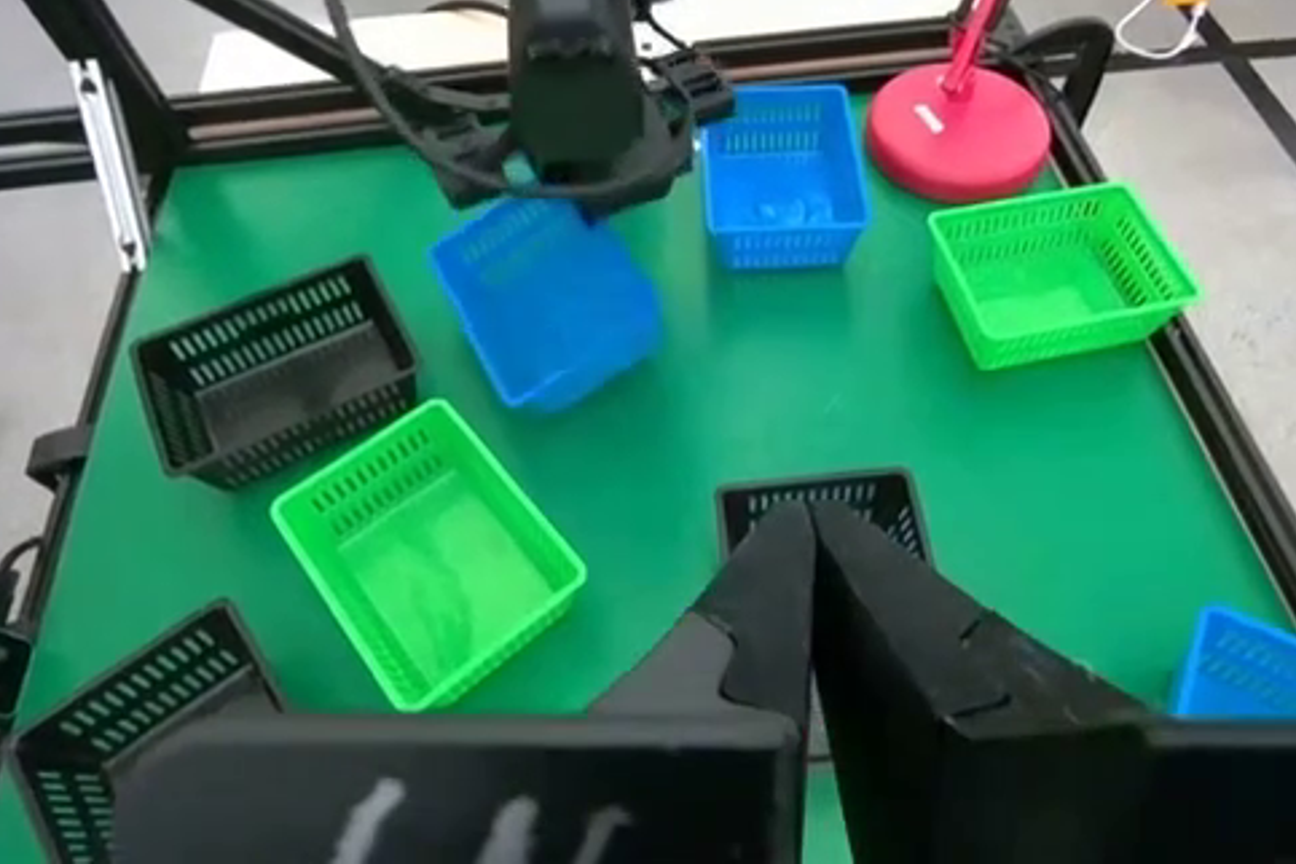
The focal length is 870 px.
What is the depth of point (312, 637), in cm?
49.1
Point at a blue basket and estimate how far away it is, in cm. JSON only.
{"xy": [551, 301], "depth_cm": 61.9}
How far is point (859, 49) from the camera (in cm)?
77.8
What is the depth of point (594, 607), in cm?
50.3
